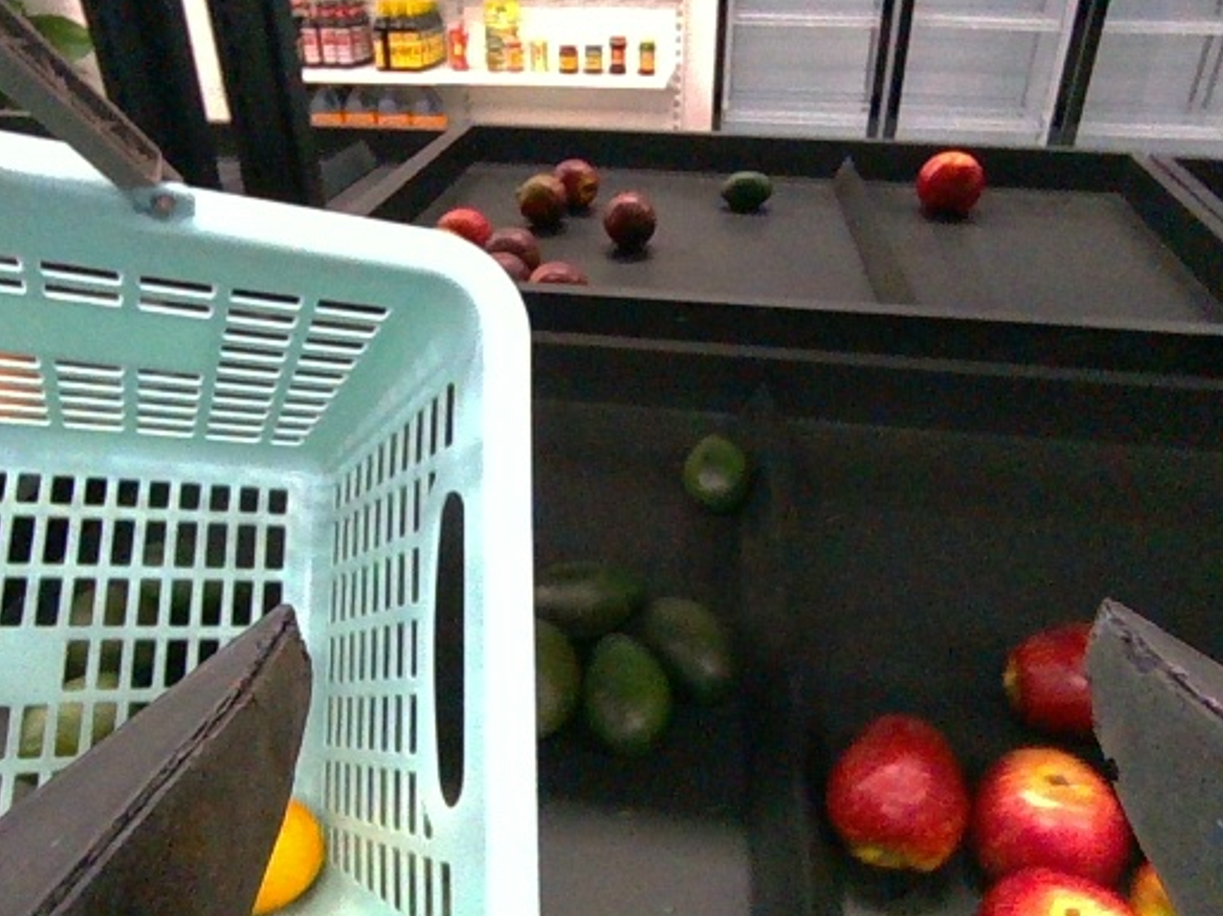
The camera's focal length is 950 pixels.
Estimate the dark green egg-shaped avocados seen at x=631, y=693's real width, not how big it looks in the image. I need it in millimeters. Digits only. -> 68
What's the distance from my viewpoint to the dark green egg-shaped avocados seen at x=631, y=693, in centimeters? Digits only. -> 62.8
